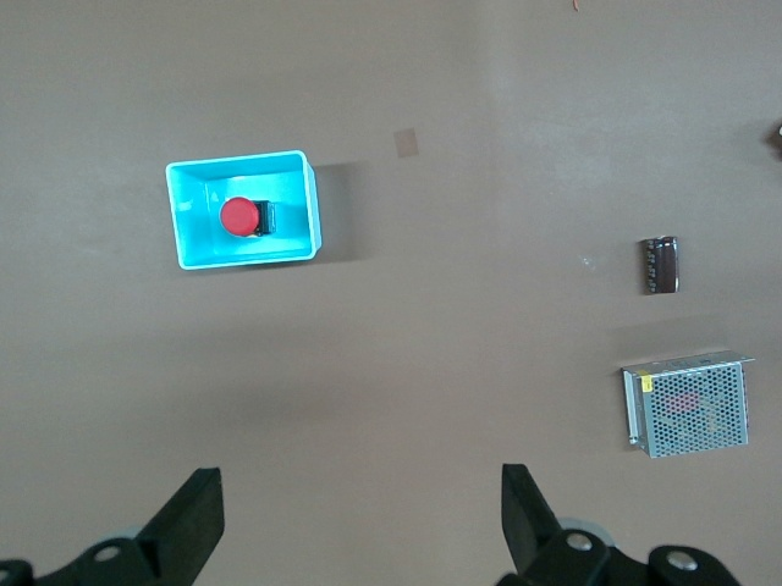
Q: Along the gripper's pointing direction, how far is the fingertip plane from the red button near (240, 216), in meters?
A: To be level with the red button near (240, 216), the gripper must still advance 0.315 meters.
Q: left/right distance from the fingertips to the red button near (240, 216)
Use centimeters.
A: Relative to the jaws, the side-to-side position of the red button near (240, 216) is 14.4 centimeters left.
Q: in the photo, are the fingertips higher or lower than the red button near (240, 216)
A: The fingertips are lower in the photo.
